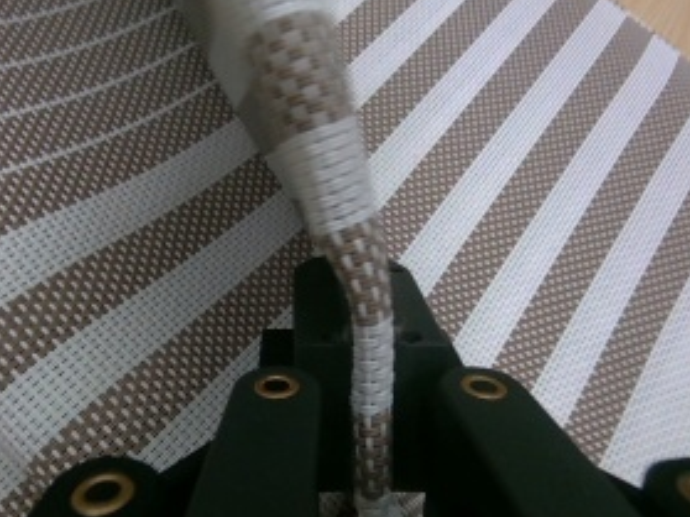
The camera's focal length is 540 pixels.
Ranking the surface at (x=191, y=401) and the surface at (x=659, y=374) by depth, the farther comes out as the surface at (x=659, y=374).
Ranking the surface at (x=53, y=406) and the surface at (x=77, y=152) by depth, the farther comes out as the surface at (x=77, y=152).
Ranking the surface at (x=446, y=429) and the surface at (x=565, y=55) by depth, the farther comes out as the surface at (x=565, y=55).
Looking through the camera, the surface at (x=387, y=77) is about 16.6 cm away.
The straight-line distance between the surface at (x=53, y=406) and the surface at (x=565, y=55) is 18.8 cm.
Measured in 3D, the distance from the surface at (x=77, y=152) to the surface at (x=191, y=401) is 7.3 cm.
